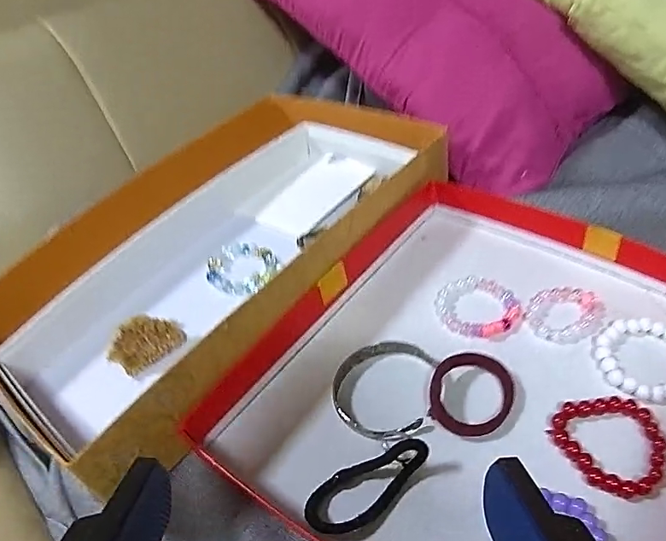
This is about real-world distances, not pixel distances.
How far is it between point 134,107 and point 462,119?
29.8cm

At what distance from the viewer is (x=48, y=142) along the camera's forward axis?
1.360 feet

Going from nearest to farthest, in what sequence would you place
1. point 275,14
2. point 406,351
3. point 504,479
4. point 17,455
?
point 504,479
point 406,351
point 17,455
point 275,14

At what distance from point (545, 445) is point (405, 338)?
109mm

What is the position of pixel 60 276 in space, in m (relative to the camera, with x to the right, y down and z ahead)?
(-0.214, 0.001, 0.374)

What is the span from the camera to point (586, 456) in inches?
8.85

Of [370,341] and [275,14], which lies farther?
[275,14]

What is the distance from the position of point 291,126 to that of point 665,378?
400mm

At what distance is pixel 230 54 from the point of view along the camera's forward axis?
523 mm

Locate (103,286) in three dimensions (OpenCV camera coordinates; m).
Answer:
(-0.167, 0.009, 0.358)

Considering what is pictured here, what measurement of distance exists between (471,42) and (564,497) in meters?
0.387

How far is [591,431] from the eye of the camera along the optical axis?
0.241 m

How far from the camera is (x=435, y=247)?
37.8cm

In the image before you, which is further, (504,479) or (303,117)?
(303,117)

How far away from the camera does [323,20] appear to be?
1.544 ft

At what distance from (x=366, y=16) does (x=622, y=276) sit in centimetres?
31.8

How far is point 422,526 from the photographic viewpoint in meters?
0.223

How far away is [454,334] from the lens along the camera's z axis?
0.310 m

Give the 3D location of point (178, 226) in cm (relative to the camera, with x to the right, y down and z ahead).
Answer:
(-12.1, -3.6, 40.0)

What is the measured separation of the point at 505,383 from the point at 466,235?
0.143m

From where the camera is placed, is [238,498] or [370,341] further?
[370,341]

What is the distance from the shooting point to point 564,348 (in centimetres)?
28.7

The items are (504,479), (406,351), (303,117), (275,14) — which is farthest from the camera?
(275,14)
